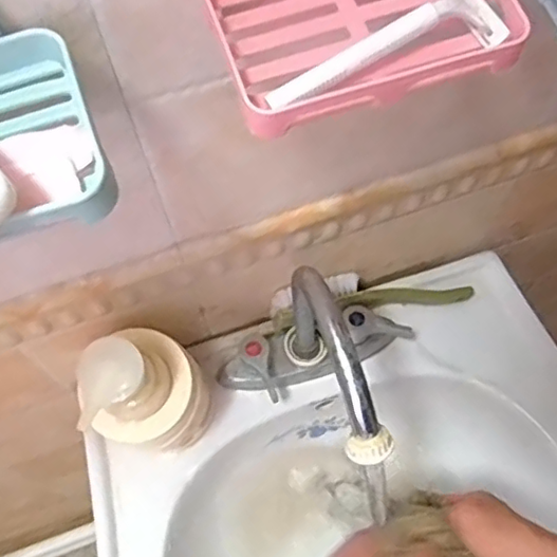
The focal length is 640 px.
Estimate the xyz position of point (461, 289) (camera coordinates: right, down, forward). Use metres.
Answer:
(0.184, 0.012, 0.649)

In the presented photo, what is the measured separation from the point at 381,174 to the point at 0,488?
2.111 ft

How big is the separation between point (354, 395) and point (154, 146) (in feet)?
0.636

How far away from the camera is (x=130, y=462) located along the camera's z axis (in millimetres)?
591

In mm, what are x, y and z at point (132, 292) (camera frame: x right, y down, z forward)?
(-115, 12, 505)

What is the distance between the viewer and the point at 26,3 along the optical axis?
27.3 cm

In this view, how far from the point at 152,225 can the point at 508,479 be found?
0.430 m

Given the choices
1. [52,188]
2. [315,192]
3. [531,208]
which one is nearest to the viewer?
[52,188]

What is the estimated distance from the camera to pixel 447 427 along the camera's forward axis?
2.171 ft

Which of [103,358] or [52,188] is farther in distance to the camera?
[103,358]

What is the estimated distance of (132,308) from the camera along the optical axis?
0.533 meters

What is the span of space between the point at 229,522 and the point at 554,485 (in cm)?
31.6

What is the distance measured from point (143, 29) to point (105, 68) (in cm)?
2.8

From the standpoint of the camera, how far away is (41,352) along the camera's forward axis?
538 mm

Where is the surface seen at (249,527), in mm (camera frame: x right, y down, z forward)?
(-30, 258, 645)

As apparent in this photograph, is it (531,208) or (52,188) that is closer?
(52,188)

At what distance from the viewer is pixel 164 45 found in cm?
31.9

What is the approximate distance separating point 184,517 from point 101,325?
0.226 m

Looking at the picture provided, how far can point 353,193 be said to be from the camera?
0.497m

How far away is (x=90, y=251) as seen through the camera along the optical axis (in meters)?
0.444

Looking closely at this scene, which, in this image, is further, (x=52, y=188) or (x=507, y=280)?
(x=507, y=280)

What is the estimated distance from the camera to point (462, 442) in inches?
25.70

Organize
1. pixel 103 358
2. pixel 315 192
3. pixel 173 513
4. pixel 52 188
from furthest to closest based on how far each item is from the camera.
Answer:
pixel 173 513 > pixel 315 192 > pixel 103 358 > pixel 52 188
